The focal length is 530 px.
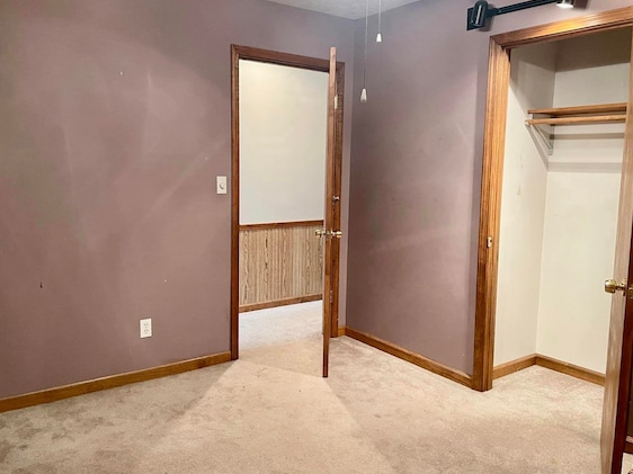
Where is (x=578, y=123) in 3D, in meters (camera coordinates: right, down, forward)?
(1.64, -0.71, 3.39)

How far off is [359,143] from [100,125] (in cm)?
187

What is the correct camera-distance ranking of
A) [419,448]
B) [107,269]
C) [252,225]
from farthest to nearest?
[252,225] > [107,269] > [419,448]

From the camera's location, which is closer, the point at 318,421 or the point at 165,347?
the point at 318,421

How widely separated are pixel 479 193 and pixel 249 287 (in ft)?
8.28

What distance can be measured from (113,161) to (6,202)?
23.5 inches

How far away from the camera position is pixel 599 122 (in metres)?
3.24

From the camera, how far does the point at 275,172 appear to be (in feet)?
16.7

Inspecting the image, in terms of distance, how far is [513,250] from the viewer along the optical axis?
3.44 metres

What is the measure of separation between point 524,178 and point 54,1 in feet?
9.55

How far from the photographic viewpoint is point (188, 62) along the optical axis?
3.26 metres

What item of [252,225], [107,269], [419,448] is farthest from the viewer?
[252,225]

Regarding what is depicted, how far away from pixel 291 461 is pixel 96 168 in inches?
74.7

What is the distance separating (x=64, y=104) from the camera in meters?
2.87

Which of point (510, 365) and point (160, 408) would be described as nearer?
point (160, 408)

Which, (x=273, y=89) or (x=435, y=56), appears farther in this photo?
(x=273, y=89)

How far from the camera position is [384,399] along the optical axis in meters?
3.12

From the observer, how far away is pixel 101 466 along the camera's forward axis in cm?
235

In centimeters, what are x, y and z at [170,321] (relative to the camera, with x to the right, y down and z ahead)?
(-93, 54, 340)

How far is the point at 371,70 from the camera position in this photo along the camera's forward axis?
391 centimetres

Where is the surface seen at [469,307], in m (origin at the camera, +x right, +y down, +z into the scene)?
(0.95, 0.44, 3.33)

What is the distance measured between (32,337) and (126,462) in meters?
0.98

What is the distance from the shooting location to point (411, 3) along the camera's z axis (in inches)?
139
